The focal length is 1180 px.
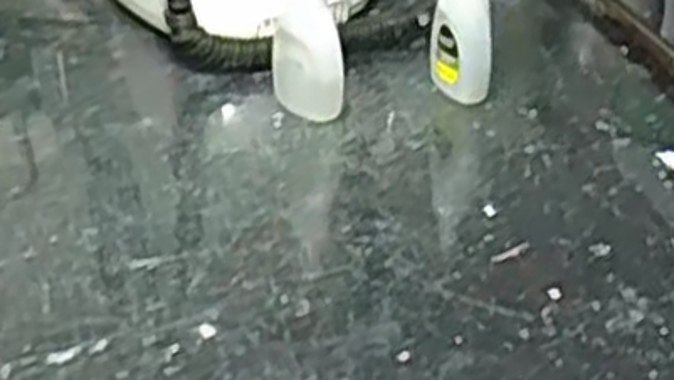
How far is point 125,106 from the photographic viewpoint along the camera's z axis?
50.5cm

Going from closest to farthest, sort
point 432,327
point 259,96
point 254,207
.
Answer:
point 432,327 → point 254,207 → point 259,96

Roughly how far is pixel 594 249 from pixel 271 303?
118 millimetres

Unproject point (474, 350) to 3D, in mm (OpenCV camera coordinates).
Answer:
(44, 51, 378)

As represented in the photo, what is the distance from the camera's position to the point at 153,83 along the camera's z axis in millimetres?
523

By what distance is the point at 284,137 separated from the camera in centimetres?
48.6

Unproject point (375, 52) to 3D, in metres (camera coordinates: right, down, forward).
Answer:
(0.018, -0.062, 0.538)

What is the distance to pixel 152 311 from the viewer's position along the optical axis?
394mm

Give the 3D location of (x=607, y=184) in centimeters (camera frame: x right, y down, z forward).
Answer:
(10.6, -0.2, 45.7)

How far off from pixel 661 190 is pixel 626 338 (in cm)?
8.8

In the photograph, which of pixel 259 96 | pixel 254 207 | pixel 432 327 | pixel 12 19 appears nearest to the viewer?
pixel 432 327

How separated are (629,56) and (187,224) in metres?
0.230

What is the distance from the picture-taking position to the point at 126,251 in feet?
1.382

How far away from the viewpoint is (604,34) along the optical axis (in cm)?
56.2

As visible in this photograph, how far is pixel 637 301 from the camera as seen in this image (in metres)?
0.399

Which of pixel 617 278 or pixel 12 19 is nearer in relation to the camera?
pixel 617 278

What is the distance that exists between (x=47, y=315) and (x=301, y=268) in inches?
3.34

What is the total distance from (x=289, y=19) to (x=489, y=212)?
0.113 metres

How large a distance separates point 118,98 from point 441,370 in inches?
8.27

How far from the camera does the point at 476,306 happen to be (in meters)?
0.398

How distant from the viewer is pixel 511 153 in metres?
0.478

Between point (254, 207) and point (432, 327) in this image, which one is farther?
point (254, 207)

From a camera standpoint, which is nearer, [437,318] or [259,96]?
[437,318]
